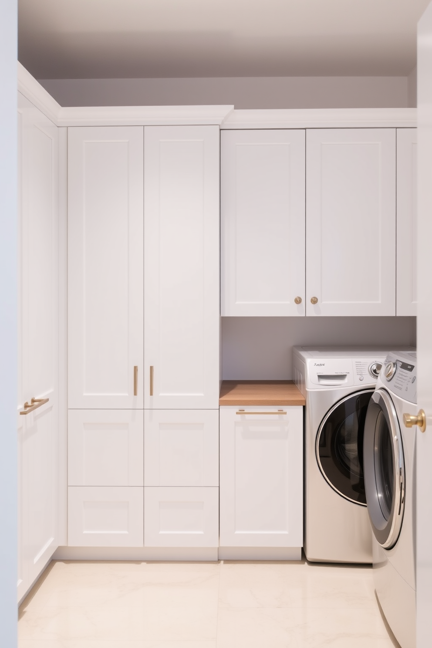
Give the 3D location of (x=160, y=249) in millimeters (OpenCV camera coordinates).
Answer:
(-279, -371, 2414)

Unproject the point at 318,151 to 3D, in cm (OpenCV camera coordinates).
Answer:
(53, -89, 249)

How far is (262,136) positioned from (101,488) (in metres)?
1.98

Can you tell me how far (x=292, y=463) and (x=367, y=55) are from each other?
7.25 feet

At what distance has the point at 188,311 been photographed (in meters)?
2.42

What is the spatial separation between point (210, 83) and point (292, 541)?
2.61 metres

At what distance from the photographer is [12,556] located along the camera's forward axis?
0.91 metres

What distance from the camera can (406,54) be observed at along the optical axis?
2609 millimetres

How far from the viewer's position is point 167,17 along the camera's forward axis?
2240mm

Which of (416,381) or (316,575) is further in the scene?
(316,575)

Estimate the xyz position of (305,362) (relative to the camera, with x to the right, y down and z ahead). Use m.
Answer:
(0.44, 0.19, 2.41)

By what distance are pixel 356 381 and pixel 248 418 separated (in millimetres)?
559

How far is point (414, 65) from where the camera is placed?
8.97 feet

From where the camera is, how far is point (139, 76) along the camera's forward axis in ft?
9.48

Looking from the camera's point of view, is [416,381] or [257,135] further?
[257,135]

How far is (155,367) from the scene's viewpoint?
7.97 ft

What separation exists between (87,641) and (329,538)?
1176 mm

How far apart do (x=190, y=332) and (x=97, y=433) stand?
700mm

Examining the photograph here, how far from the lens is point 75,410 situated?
2.45 meters

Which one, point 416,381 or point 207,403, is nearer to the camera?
point 416,381

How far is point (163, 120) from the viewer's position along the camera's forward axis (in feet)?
7.82
